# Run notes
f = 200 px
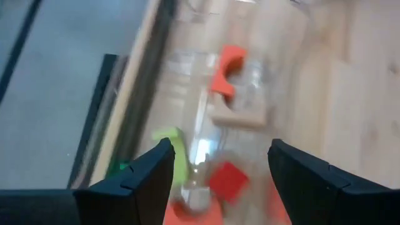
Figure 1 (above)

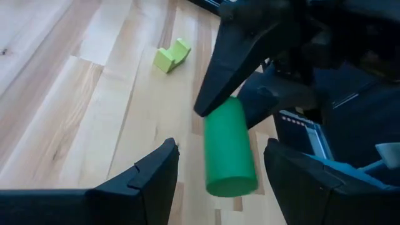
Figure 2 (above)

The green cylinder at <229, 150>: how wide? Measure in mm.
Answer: 29 mm
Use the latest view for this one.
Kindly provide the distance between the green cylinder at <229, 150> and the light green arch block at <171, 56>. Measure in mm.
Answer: 245 mm
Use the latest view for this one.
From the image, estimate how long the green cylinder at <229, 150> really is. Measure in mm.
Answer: 57 mm
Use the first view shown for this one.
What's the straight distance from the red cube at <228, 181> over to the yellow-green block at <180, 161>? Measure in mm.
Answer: 71 mm
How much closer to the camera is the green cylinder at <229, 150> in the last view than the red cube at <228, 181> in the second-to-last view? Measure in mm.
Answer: 65 mm
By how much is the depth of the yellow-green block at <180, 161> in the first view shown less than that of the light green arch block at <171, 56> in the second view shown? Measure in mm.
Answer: 91 mm
